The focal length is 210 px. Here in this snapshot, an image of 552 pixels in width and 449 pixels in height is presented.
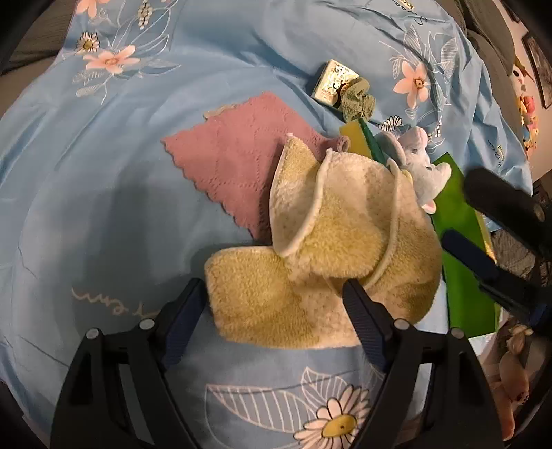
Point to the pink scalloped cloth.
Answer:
(238, 162)

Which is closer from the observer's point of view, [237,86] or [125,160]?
[125,160]

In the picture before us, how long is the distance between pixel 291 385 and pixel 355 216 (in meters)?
0.113

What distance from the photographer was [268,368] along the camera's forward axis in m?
0.106

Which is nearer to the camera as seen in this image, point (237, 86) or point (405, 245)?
point (405, 245)

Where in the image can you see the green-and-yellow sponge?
[358,141]

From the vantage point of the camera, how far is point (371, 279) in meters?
0.106

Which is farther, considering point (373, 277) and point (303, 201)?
point (303, 201)

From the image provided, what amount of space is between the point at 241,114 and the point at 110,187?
0.134 metres

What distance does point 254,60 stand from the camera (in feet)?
0.829

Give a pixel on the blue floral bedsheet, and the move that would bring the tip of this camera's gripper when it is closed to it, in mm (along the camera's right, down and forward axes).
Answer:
[114,193], offset (-108, -57, -21)

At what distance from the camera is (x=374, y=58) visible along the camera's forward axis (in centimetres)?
22.7

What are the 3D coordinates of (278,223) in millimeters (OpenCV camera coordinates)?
(1, -2, 129)

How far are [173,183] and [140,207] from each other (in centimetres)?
2.9

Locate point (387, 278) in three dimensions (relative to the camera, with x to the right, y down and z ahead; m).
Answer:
(0.061, 0.029, 0.104)

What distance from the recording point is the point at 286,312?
0.369ft

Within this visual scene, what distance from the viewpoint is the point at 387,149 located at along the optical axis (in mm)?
199

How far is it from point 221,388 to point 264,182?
0.143 m

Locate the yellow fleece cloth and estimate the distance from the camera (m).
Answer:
(320, 262), 0.113 m

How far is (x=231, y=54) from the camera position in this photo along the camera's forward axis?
239mm

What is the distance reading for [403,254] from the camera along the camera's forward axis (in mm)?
105
